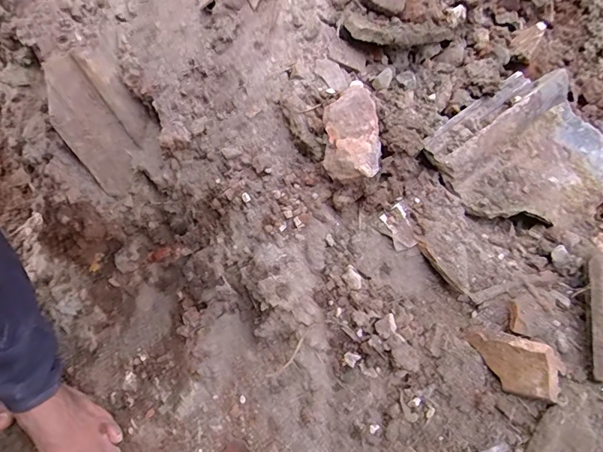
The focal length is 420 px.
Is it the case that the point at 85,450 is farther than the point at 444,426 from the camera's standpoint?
Yes

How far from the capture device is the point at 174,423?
22.57 inches

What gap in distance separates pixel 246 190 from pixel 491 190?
317 mm

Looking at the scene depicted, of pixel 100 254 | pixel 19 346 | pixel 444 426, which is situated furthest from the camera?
pixel 100 254

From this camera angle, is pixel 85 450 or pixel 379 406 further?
pixel 85 450

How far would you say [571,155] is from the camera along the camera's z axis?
1.904ft

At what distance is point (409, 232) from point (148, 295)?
390mm

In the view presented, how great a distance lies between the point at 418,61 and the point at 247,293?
1.224ft

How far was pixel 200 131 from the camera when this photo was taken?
20.59 inches

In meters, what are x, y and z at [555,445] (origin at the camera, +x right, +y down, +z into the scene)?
(0.280, 0.243, 0.448)

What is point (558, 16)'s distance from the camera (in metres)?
0.658

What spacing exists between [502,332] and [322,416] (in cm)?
24.2

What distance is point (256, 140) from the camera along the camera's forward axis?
0.516m

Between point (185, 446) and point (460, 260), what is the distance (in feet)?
1.421

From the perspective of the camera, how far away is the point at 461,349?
0.504 meters

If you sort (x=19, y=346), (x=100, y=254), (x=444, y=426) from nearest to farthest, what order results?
(x=444, y=426) → (x=19, y=346) → (x=100, y=254)

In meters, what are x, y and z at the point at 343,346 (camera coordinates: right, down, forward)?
(0.053, 0.151, 0.519)

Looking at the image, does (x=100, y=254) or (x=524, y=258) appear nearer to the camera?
(x=524, y=258)

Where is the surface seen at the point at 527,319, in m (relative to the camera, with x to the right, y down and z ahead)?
(0.265, 0.110, 0.481)

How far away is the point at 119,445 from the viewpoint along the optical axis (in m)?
0.599

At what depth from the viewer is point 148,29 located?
1.766 ft

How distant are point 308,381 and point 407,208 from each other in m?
0.250

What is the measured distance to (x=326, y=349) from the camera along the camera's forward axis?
52.0 centimetres
